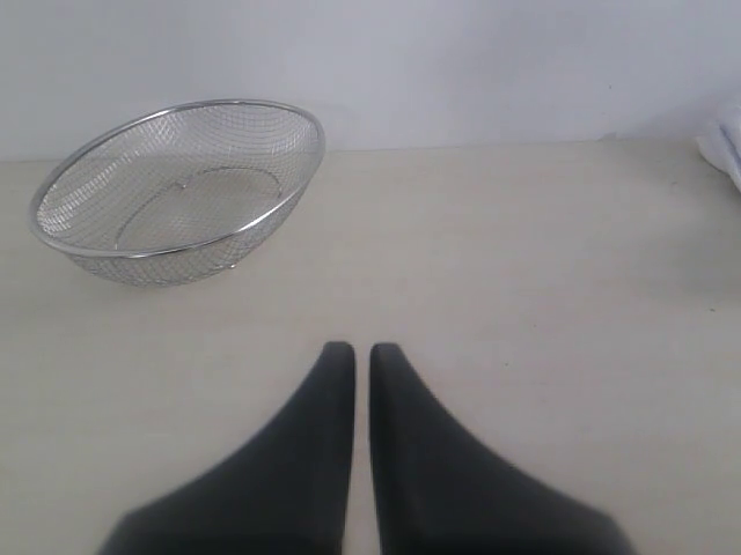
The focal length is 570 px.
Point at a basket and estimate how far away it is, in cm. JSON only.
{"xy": [175, 191], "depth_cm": 58.4}
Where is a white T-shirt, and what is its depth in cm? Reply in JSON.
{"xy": [728, 143], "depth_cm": 61.2}
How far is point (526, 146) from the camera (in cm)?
68.8
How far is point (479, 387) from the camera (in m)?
0.366
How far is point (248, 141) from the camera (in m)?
0.637
